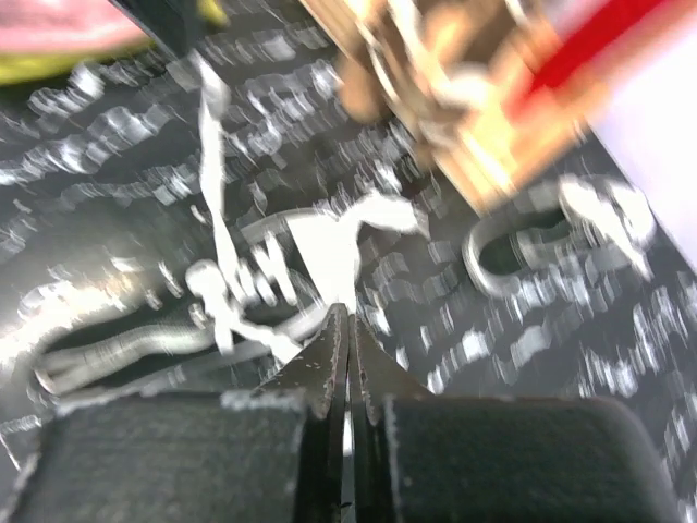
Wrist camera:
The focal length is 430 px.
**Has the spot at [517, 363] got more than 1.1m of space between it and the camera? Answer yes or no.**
no

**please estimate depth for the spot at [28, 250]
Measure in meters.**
0.330m

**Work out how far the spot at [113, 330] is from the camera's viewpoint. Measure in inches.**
12.5in

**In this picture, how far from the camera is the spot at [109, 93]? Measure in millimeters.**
385mm

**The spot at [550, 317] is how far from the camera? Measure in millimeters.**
463mm

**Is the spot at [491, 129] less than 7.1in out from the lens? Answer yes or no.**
no

